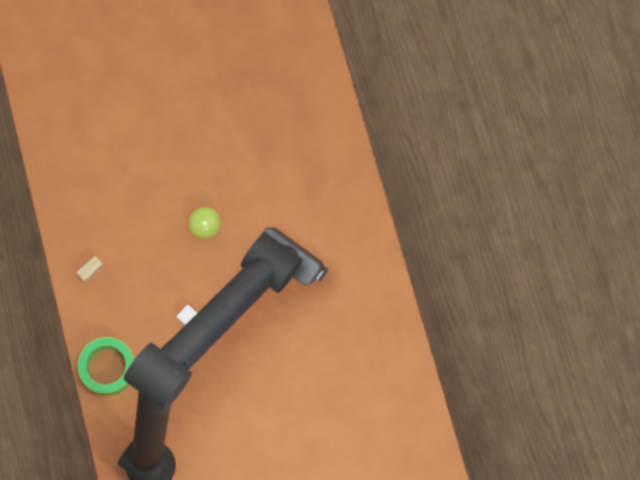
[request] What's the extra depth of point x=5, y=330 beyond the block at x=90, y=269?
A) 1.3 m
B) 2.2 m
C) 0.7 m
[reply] C)
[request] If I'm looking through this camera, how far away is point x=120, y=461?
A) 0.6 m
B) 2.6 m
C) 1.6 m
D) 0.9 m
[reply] B)
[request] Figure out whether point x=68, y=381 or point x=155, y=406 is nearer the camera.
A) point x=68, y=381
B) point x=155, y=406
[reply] B)
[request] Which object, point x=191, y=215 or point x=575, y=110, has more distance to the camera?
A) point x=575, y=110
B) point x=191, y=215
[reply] A)
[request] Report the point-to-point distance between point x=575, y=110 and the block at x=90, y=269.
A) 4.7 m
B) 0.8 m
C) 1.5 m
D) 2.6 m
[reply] C)
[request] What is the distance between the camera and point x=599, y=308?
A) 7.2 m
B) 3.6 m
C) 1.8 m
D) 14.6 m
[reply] B)
